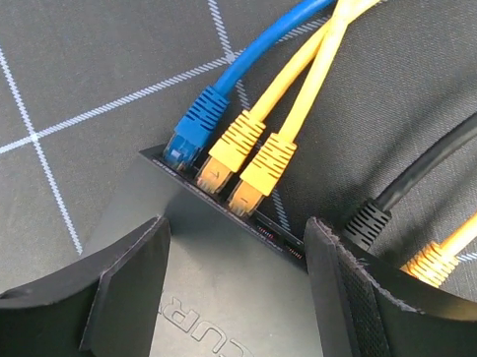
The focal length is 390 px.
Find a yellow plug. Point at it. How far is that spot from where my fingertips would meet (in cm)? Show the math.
Where the fingertips would meet: pixel (235, 227), depth ≈ 14.9 cm
Yellow plug: pixel (262, 175), depth ≈ 14.7 cm
Forward = object depth - fingertip depth = 14.7 - 14.9 = -0.2 cm
Right of the fingertips ≈ 1.0 cm
Down from the fingertips ≈ -2.0 cm
Distance = √(forward² + right² + down²) = √((-0.2)² + 1.0² + (-2.0)²) = 2.2 cm
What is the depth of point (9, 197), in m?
0.195
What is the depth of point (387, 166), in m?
0.155
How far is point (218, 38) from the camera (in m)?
0.158
